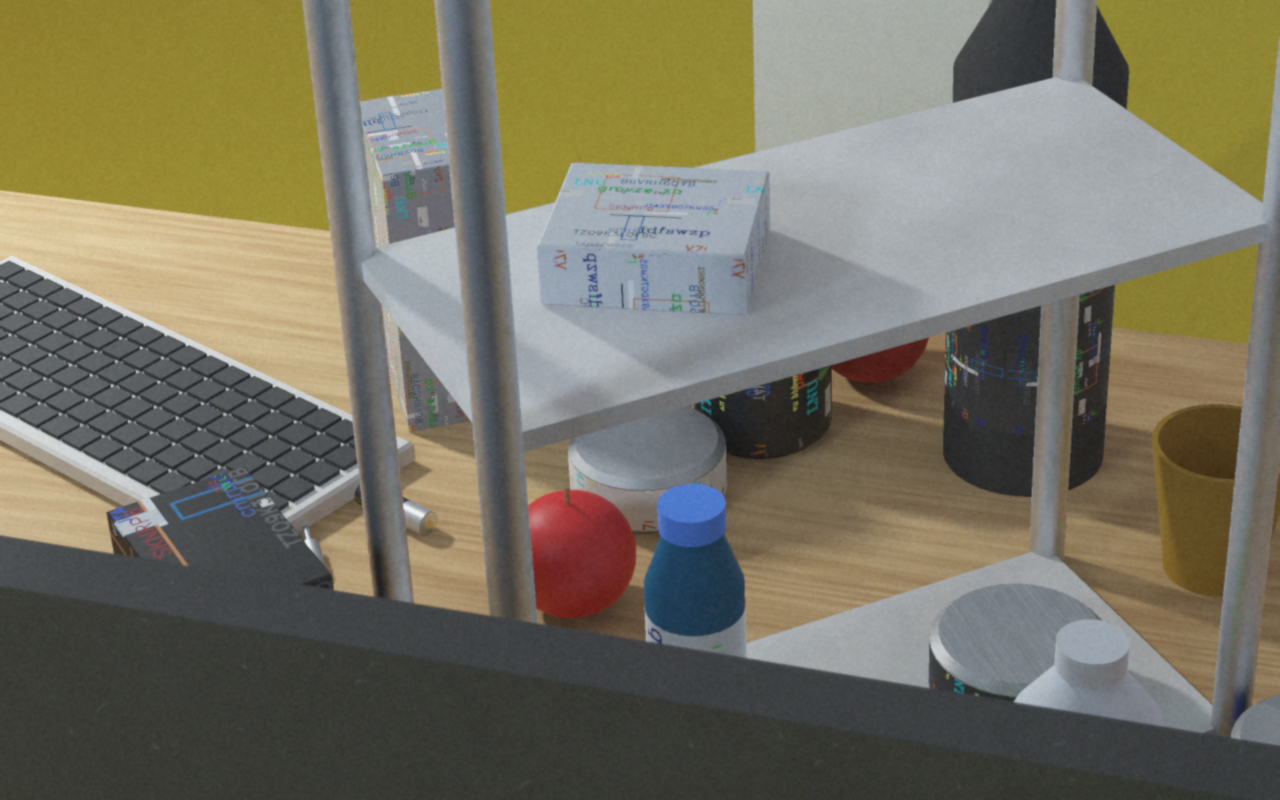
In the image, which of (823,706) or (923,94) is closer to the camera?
(823,706)

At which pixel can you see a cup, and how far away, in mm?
[1196,496], 1274 mm

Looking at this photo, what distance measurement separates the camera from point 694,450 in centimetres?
138.0

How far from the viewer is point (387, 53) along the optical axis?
4151 mm

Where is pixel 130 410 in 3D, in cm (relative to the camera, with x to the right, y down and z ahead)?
(-29.0, 0.6, 147.0)

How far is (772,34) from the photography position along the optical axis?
2450mm

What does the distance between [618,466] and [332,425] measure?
182 millimetres

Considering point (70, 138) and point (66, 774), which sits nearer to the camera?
point (66, 774)

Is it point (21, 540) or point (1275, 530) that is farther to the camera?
point (1275, 530)

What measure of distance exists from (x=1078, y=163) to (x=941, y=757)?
57.1cm

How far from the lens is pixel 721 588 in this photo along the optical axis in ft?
3.756

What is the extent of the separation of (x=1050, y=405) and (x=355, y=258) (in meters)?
0.390

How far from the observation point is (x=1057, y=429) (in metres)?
1.288

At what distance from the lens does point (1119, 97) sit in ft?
4.218

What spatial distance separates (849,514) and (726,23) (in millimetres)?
2891

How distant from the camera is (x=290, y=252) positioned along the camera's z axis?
165.5 centimetres

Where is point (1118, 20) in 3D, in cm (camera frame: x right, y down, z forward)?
(76.7, -60.8, 414.6)

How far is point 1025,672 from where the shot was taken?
1196 mm

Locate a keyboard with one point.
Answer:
[158,405]
